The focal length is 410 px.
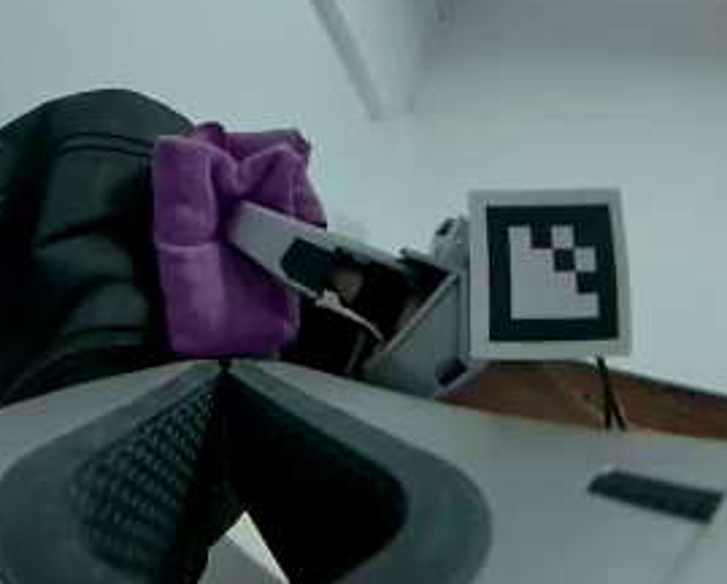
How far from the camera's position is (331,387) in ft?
0.339

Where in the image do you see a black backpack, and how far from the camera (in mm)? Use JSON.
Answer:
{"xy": [1, 260], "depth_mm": 169}

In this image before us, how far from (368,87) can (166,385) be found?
1658 millimetres

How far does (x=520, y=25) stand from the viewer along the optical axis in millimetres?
1874

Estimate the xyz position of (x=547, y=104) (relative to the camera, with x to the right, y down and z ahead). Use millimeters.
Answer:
(854, -761, 1727)

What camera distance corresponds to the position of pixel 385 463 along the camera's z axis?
76mm

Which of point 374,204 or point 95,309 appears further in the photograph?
point 374,204

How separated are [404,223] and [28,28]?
1.521 meters

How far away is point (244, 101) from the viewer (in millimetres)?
979

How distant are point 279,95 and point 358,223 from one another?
64.9 cm

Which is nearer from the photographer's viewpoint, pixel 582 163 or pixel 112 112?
pixel 112 112

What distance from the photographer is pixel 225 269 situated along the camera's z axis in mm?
215

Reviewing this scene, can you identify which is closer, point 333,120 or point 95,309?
point 95,309

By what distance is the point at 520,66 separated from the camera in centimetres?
181.4

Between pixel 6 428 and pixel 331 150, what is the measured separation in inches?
59.47

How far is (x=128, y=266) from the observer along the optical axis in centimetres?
18.4

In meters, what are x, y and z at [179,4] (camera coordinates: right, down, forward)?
(-0.372, -0.623, 0.679)

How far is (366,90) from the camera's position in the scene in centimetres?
155.1

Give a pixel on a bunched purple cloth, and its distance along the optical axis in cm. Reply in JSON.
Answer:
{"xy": [212, 228], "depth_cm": 21.0}
